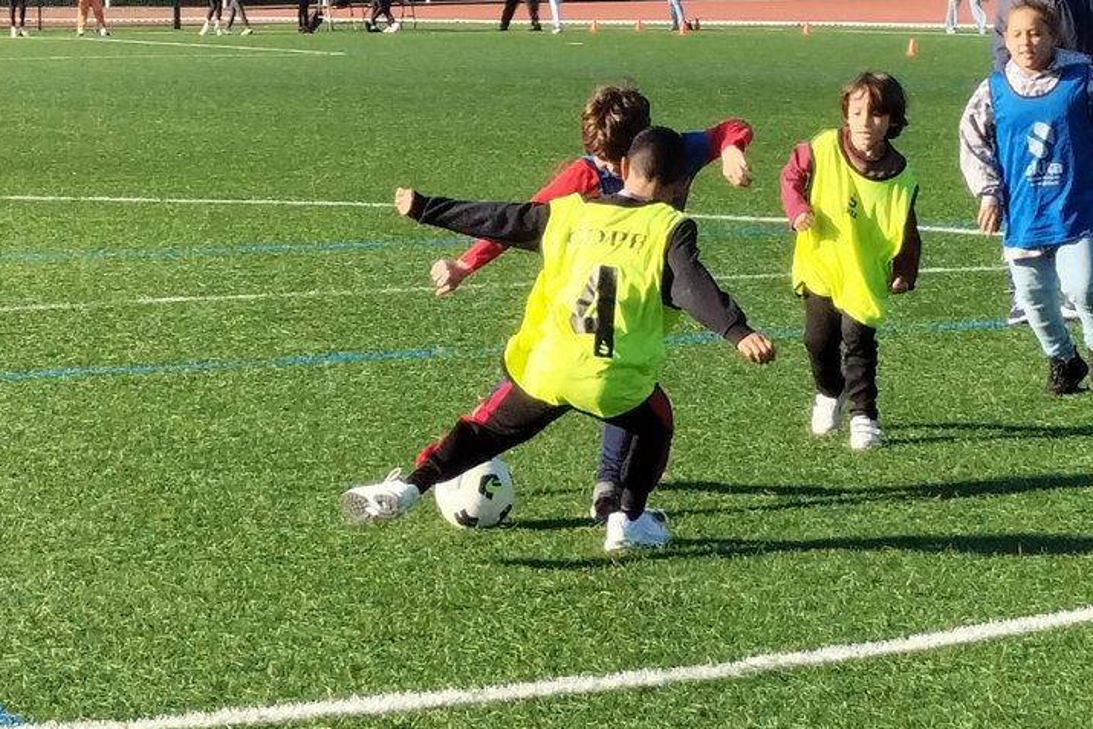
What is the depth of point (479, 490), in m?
6.879
